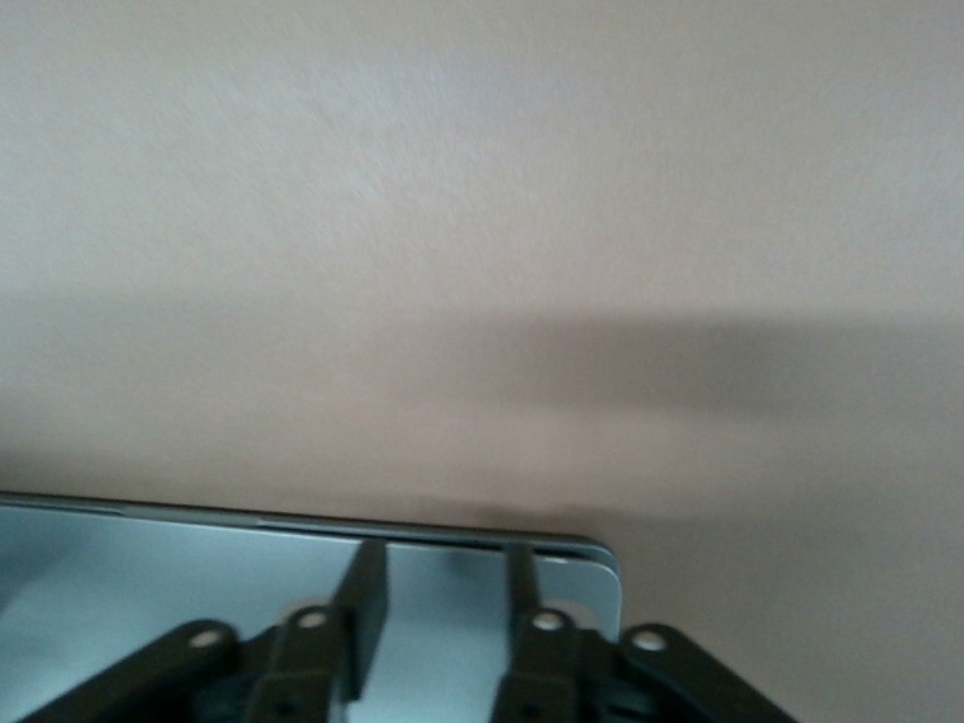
**Question:** How far the fingers are from the laptop near (136, 580) in cm? Leave out the unit.
**Answer:** 13.1

